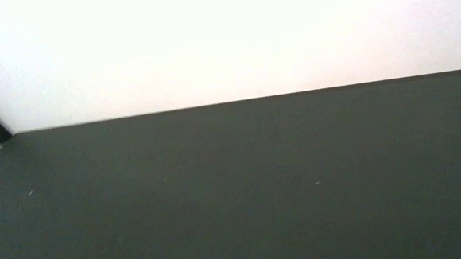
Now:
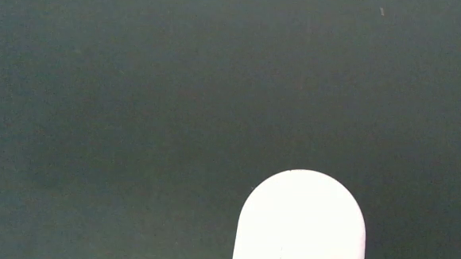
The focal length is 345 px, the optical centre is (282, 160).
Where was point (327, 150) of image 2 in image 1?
out of view
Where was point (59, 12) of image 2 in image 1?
[109, 215]
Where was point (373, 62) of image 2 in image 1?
[311, 220]
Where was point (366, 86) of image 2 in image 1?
[306, 238]
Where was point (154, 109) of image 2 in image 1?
out of view
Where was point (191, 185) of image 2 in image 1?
out of view
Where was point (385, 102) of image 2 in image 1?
[319, 248]
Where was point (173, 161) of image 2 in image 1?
out of view
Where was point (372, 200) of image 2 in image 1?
out of view
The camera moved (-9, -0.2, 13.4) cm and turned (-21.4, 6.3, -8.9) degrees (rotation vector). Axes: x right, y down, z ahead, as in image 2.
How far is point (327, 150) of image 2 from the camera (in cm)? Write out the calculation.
In image 1: out of view, so can't triangulate
Depth ≈ 26.3 cm
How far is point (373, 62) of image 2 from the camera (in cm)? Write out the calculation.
In image 1: (311, 220)
Lens distortion: small
Without the rotation = (311, 220) rotated by (21.4, -6.3, 8.9) degrees = (273, 91)
Parallax in x = 273 − 373 = -100 px
Pixels from centre = 273 − 282 = -9 px
Depth = (focal length × move right − pixels from centre × move ahead) ÷ parallax = (345 × (-9) − (-9) × 13.4) ÷ (-100) = (-3105 − (-120.6)) ÷ (-100) = -2984.4 ÷ (-100) = 29.8 cm
